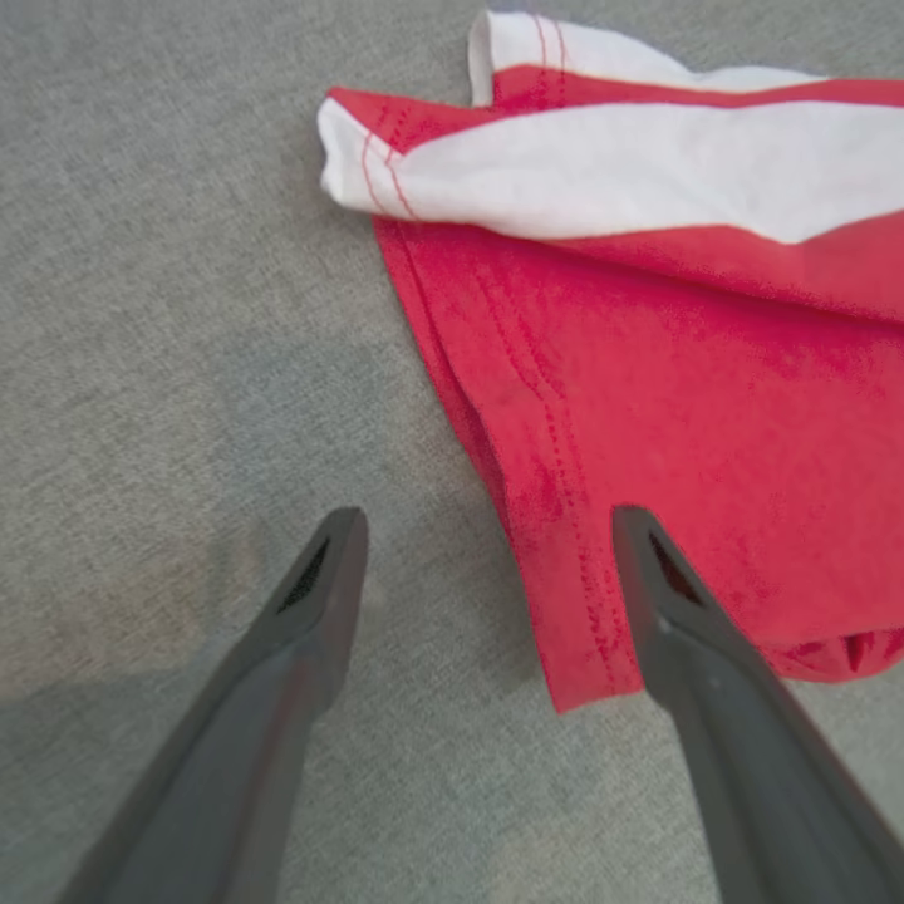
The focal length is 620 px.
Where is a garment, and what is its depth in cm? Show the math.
Location: (870, 353)
Endpoints: (805, 75), (868, 673)
Size in pixels = √((868 - 805)² + (673 - 75)²) = 601 px
True size ≈ 18.1 cm
Distance from the camera = focal length × true size / size in pixels = 620 × 18.1 / 601 = 18.7 cm
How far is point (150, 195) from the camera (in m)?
0.143
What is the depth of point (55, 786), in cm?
12.5
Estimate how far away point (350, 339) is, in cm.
15.0
